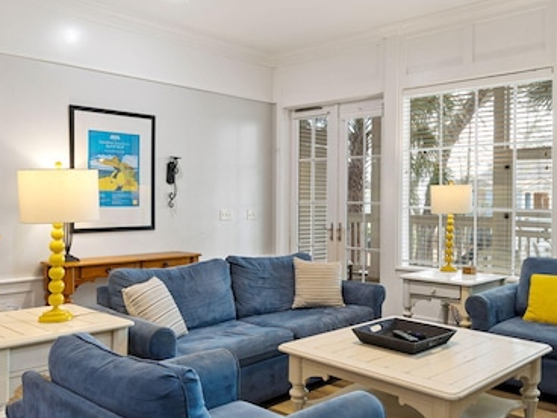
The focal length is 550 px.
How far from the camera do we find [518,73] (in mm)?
4215

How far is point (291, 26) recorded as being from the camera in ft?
16.9

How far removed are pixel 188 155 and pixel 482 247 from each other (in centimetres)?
288

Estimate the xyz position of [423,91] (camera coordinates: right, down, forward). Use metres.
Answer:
(1.32, -1.07, 4.87)

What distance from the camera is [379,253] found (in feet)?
17.4

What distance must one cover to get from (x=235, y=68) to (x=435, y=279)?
10.4 ft

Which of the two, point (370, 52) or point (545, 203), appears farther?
point (370, 52)

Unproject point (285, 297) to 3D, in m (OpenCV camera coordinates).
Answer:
(0.06, 0.65, 4.01)

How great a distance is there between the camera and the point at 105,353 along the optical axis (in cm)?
158

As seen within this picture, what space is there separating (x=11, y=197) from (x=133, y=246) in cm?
107

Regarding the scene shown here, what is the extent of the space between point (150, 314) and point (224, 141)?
2.93 metres

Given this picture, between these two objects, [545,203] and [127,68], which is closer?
[545,203]

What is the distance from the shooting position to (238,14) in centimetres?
485

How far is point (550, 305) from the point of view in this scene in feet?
11.4

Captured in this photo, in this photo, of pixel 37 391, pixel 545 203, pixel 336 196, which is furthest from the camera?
pixel 336 196

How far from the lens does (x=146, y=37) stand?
5108mm

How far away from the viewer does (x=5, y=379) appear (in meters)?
2.30

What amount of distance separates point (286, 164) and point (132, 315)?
3.40 m

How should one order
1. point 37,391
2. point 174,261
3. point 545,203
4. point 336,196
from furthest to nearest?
1. point 336,196
2. point 174,261
3. point 545,203
4. point 37,391

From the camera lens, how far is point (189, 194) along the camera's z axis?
543cm

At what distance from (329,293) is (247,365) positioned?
3.41 feet

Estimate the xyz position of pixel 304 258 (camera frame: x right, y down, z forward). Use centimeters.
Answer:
(22, 39, 429)
